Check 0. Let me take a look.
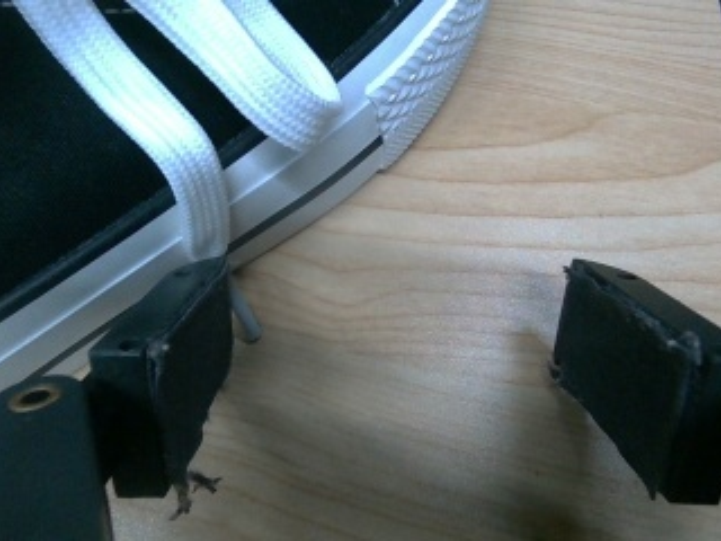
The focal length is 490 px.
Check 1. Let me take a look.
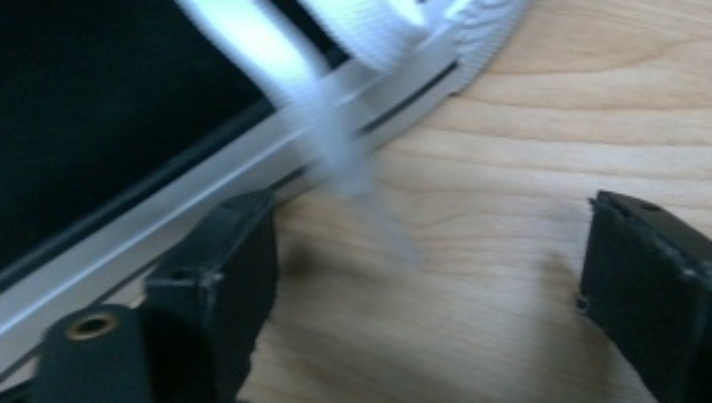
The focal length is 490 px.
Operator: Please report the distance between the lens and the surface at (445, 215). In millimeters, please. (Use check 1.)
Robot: About 113 mm
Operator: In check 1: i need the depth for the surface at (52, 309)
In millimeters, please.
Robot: About 92 mm
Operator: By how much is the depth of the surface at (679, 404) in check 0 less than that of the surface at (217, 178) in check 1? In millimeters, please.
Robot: 32 mm
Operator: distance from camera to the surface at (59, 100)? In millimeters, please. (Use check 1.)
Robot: About 79 mm
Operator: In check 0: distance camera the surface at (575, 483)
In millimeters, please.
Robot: About 97 mm
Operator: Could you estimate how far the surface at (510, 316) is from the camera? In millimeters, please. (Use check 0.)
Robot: About 111 mm
